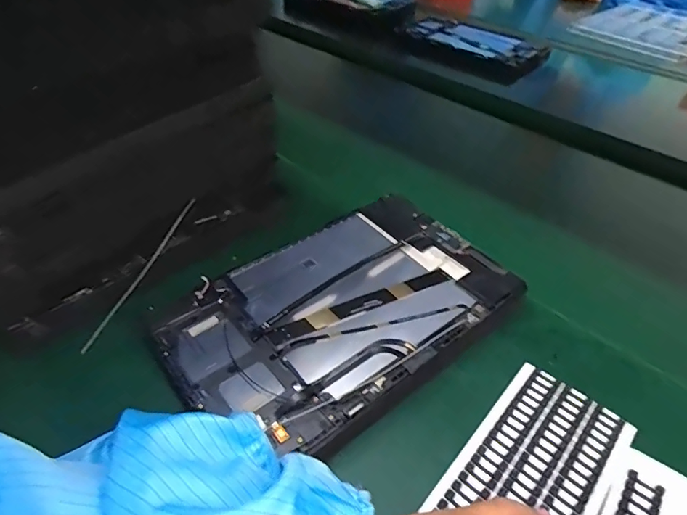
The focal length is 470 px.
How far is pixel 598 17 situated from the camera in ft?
3.231

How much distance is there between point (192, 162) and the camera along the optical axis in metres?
0.362

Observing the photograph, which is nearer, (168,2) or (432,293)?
(168,2)

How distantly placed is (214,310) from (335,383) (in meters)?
0.103

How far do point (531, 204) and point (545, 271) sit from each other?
0.199m

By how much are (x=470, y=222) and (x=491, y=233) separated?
71mm

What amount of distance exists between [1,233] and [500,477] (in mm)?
320

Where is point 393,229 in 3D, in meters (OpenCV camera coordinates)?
(0.044, -0.025, 0.414)

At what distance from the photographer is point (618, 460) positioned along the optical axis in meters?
0.281

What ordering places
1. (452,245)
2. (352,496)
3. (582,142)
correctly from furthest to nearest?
(582,142), (452,245), (352,496)

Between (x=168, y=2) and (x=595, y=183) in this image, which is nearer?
(x=168, y=2)

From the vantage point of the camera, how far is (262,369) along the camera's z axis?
29.5cm

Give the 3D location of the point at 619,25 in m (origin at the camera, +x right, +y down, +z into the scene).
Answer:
(0.563, -0.474, 0.961)

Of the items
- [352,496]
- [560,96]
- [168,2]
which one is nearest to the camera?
[352,496]

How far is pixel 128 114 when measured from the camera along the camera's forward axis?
0.302 metres

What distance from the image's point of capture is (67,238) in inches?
12.07

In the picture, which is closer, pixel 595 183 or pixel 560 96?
pixel 595 183

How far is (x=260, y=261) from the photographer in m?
0.369

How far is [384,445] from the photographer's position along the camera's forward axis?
0.965 feet

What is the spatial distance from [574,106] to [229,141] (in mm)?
1304

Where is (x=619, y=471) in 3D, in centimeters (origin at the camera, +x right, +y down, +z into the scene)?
(16.2, 12.5, 27.6)

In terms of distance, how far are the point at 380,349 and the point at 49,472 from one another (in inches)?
7.37

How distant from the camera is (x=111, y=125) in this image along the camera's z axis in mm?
300
